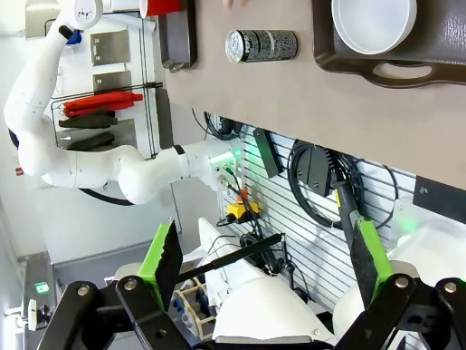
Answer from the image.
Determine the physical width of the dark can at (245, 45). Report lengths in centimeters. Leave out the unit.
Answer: 4.9
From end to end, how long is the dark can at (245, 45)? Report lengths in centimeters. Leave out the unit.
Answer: 12.0
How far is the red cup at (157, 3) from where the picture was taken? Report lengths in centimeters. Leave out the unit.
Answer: 84.9
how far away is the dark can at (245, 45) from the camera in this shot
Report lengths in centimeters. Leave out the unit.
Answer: 47.4
